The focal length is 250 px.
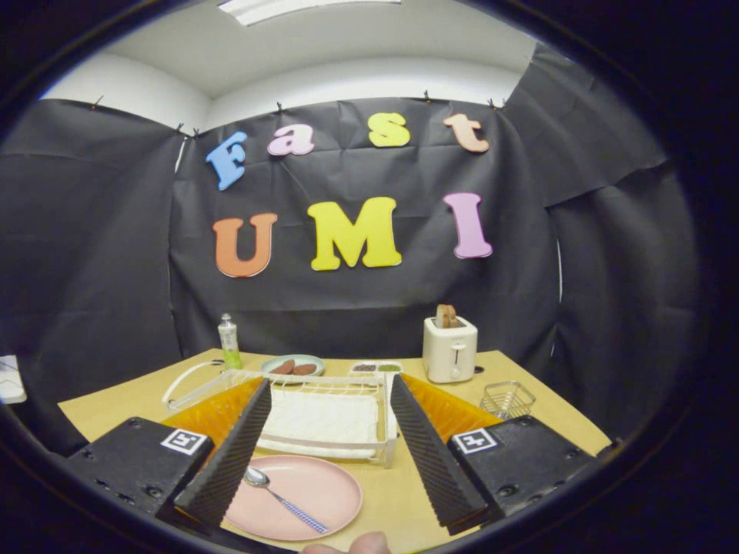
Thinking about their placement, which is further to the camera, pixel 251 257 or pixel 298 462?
pixel 251 257

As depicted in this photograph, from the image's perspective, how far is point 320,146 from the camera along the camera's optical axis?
3.041ft

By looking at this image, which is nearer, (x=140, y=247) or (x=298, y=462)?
(x=298, y=462)

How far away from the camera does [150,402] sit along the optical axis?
33.4 cm

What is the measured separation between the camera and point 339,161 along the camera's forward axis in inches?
36.49

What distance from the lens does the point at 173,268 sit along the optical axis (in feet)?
2.904

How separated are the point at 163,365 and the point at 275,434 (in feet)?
2.854

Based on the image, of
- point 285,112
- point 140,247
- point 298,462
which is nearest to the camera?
point 298,462

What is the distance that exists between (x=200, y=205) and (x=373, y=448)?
1.220 meters

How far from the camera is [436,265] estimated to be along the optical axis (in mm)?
921

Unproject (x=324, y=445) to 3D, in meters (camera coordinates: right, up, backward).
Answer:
(-0.051, -0.264, -0.258)

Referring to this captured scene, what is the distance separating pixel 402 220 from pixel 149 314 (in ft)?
3.819

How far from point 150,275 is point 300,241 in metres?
0.714

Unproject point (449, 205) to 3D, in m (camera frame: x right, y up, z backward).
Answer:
(0.332, 0.330, -0.927)

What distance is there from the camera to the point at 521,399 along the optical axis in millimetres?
422

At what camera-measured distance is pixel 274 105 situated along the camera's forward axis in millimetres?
1031

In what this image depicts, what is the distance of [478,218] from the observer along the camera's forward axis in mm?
922

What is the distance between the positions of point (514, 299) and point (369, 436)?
2.773 feet

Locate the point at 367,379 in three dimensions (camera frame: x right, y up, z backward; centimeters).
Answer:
(0.2, -25.6, -50.0)

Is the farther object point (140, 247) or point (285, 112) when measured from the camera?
point (285, 112)

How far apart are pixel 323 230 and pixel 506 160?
93.8 cm

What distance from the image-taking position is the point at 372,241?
36.54 inches

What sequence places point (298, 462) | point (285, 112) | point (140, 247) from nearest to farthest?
point (298, 462) < point (140, 247) < point (285, 112)
